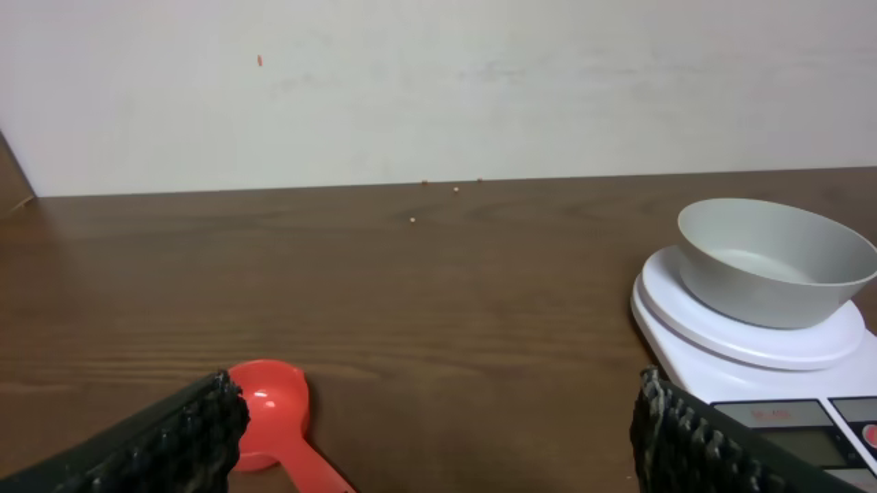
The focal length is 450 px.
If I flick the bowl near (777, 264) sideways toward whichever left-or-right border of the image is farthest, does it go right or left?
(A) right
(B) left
B
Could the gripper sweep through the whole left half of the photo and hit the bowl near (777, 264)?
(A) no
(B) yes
A
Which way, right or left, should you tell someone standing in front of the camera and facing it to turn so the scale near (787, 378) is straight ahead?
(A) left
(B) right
A
